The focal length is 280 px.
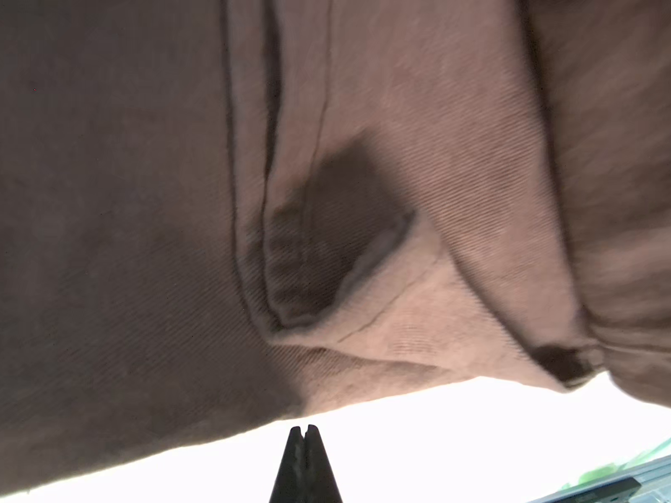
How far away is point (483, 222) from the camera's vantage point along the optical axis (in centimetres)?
10.5

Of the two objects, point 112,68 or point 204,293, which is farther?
point 204,293

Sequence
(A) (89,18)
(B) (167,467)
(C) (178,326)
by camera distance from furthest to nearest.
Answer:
(B) (167,467) > (C) (178,326) > (A) (89,18)

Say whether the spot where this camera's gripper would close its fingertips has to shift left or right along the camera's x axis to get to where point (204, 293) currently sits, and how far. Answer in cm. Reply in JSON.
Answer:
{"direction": "left", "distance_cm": 2.9}

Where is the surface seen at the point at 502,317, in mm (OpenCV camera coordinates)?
(67, 26, 123)

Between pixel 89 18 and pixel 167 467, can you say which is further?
pixel 167 467

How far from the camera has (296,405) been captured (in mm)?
104

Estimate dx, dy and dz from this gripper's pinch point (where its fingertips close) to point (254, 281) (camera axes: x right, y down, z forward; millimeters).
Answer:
(-14, -48, -4)

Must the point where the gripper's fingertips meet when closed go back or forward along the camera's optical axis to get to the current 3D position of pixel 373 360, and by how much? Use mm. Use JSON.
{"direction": "forward", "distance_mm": 25}

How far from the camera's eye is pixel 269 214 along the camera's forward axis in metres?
0.08

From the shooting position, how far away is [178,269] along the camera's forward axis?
0.258ft

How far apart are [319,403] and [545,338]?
106mm

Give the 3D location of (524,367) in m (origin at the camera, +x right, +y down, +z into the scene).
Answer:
(0.080, 0.047, 0.128)

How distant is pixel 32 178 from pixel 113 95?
2.8cm

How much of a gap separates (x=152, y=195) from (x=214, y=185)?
0.02 metres

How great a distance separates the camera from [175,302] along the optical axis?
80mm

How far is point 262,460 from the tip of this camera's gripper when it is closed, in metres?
0.08

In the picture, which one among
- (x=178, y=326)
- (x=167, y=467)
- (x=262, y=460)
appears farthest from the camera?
(x=262, y=460)

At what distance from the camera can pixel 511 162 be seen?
101 millimetres

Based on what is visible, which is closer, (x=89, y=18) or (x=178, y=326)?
(x=89, y=18)

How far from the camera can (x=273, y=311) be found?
8.8 centimetres

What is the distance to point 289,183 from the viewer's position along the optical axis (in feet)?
0.27

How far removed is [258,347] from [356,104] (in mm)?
77

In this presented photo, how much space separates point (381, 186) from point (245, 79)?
0.155 ft

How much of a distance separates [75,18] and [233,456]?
0.17 metres

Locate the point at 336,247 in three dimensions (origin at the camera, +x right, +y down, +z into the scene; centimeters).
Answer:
(0.0, -0.1, 9.3)

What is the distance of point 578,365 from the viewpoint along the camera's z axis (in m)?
0.15
